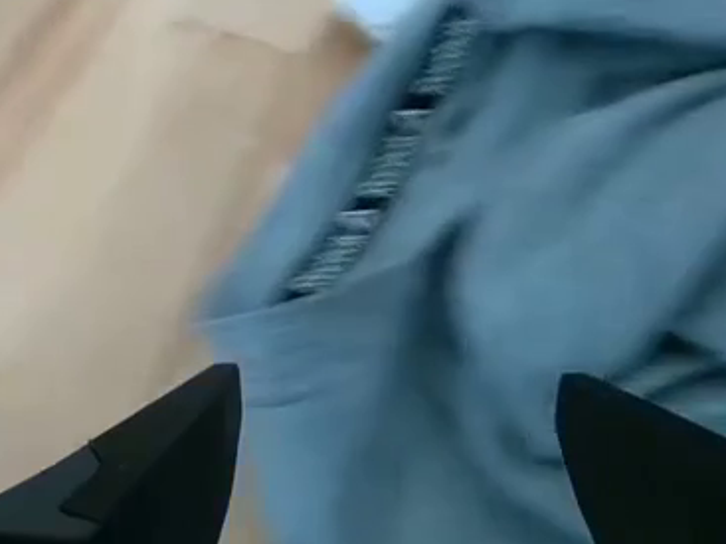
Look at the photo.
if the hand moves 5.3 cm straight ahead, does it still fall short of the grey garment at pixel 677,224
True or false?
false
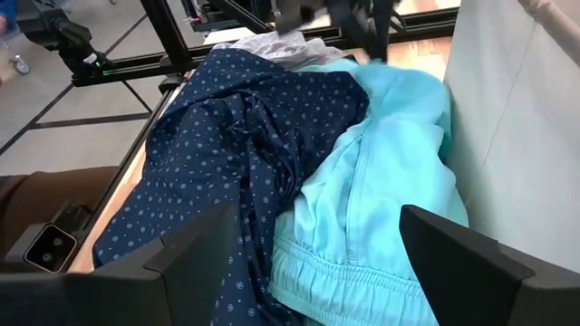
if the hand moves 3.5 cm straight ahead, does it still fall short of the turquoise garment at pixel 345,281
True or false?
true
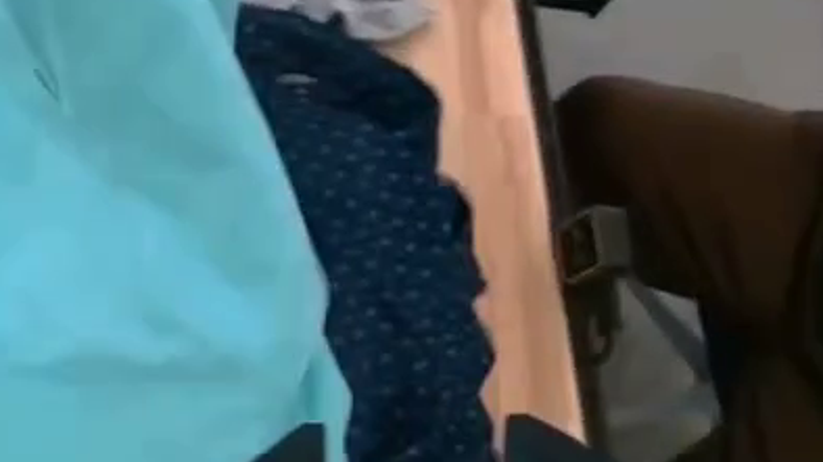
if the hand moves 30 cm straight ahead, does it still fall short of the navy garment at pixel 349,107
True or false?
true
